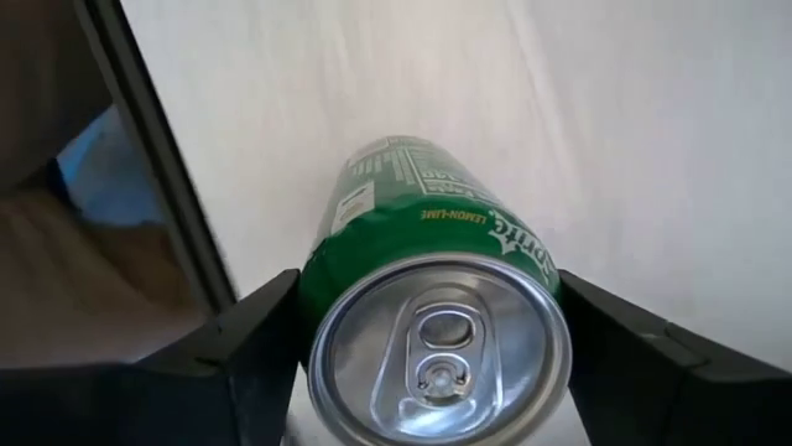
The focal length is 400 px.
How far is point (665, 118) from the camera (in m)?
0.219
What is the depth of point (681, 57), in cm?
21.4
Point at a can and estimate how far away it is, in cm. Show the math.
Position in the image: (441, 361)
Opposite edges: (300, 290), (558, 290)
Apparent size = 558 - 300 = 258 px
Actual size ≈ 5.4 cm
Depth = focal length × actual size / apparent size = 400 × 5.4 / 258 = 8.4 cm
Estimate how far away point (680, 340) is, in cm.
6.6
